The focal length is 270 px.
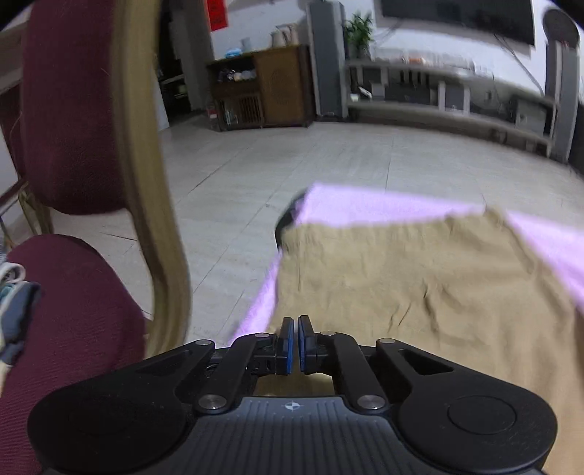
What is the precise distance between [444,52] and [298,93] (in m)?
1.291

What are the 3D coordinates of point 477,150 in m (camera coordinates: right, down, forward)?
(1.511, -0.884, 1.734)

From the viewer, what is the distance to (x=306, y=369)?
0.104m

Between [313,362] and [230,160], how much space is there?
213.8cm

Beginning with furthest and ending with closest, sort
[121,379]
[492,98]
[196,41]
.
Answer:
[196,41] → [492,98] → [121,379]

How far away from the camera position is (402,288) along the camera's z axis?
0.274 m

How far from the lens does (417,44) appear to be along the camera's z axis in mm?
1481

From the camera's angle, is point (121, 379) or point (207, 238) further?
point (207, 238)

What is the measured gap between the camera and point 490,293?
258mm

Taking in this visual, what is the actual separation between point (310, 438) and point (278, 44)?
8.042 ft

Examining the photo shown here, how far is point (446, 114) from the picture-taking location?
63.08 inches

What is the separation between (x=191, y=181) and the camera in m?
1.728

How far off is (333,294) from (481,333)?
6.40 inches

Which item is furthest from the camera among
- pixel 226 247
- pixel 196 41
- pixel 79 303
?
pixel 196 41

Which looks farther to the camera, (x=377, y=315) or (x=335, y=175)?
(x=335, y=175)

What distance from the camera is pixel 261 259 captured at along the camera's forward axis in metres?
1.010

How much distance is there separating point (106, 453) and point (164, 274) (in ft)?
0.704

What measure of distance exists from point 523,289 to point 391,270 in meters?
0.192

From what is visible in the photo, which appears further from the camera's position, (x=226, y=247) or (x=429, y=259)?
(x=226, y=247)

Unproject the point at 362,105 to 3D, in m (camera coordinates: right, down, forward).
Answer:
(0.543, -1.217, 1.871)

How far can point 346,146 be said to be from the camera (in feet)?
6.782

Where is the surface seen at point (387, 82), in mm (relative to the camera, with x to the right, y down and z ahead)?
(774, -1450, 1806)

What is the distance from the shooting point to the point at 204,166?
196.2 cm
